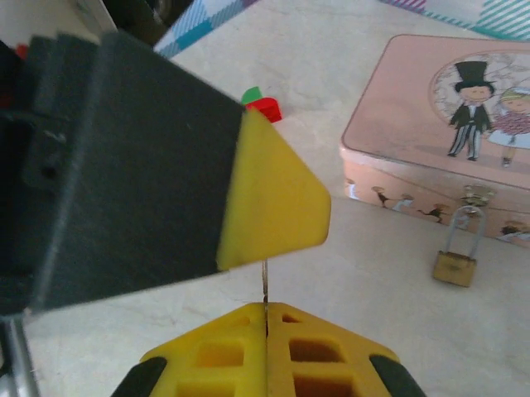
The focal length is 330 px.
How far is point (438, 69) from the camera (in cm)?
32.4
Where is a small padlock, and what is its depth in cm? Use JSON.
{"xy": [453, 268], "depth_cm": 28.5}
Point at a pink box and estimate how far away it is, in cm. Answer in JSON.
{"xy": [436, 136], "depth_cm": 28.4}
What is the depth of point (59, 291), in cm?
5.5
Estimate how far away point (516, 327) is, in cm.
26.8
